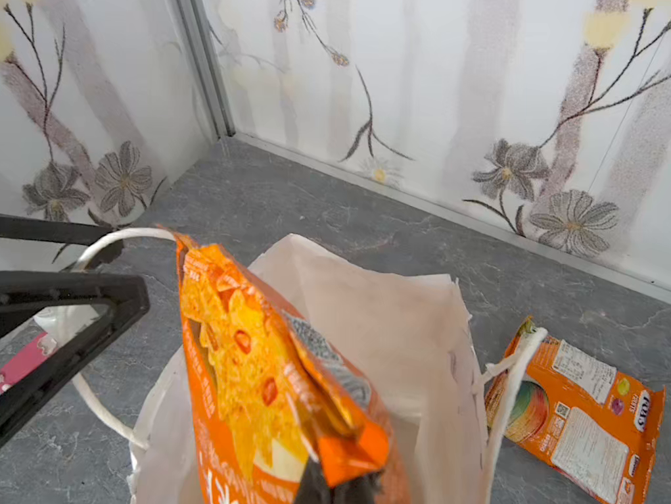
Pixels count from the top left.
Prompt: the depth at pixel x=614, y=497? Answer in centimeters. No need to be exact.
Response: Around 43 cm.

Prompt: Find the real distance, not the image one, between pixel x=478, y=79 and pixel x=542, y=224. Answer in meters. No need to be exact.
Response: I'd say 0.22 m.

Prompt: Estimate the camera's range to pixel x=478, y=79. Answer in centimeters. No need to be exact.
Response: Roughly 54 cm from the viewpoint.

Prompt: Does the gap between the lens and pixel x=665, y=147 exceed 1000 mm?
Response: No

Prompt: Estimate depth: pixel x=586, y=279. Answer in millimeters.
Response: About 582 mm from the camera.

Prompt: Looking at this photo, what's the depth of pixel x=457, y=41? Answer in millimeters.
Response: Somewhere near 517 mm.

